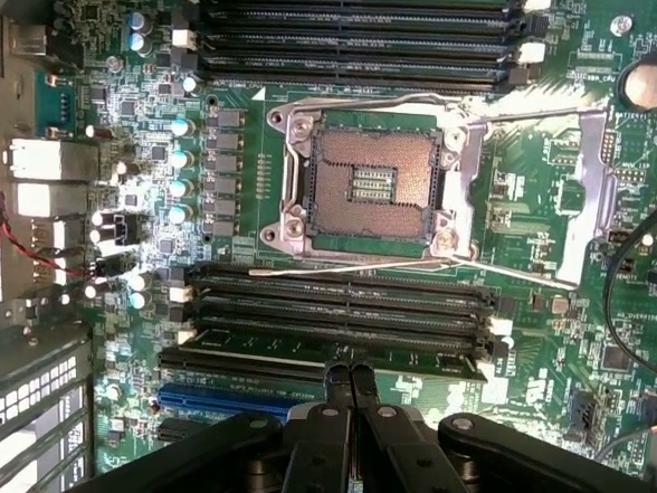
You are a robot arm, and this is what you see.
Comparing the point at column 281, row 455 with the point at column 269, row 65, the object at greater depth is the point at column 269, row 65.
The distance from the camera to the ram near column 334, row 351 is 21.4 cm.
From the lens, the open CPU socket near column 368, row 183 is about 20.6 cm away.
The depth of the point at column 107, row 396 is 23.6 cm.
Given the point at column 539, row 249 and the point at column 268, row 429, the farther one from the lens is the point at column 539, row 249.
Between the ram near column 334, row 351 and the point at column 15, row 332, the distance is 15.3 cm.
The actual distance between the open CPU socket near column 368, row 183 and the point at column 269, row 65 is close to 7.1 cm.
